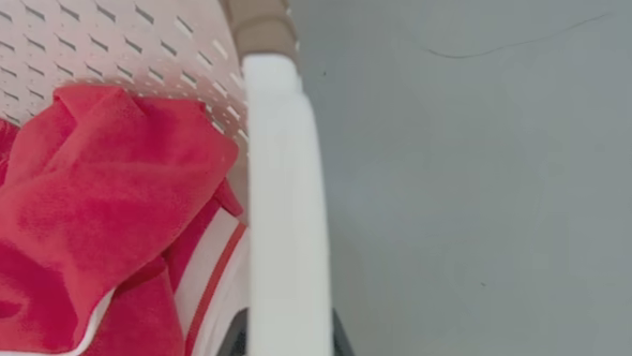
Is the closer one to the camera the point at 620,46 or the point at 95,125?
the point at 95,125

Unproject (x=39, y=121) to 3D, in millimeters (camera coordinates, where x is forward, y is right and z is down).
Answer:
(188, -101, -21)

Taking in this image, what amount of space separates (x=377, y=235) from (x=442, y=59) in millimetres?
91

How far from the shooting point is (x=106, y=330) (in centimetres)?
15.5

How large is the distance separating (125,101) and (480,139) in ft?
0.536

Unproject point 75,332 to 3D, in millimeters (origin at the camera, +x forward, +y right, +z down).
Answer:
(145, -70, 45)

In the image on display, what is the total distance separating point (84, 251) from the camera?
150mm

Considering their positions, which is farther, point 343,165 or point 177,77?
point 343,165

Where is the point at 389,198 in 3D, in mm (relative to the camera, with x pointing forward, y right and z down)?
(260, 35, 11)

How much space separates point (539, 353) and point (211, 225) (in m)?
0.159

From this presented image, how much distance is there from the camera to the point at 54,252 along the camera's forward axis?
14.8cm

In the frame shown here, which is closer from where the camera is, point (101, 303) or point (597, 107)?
point (101, 303)

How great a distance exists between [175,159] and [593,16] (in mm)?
205

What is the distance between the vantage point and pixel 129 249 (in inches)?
6.10

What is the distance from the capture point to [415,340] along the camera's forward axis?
0.244m

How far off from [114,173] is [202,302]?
5.3 cm

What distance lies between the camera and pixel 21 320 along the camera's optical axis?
146mm

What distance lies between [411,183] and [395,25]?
80 millimetres

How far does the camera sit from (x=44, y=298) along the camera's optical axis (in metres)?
0.150

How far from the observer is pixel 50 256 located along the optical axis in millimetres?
148

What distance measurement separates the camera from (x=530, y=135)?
254mm
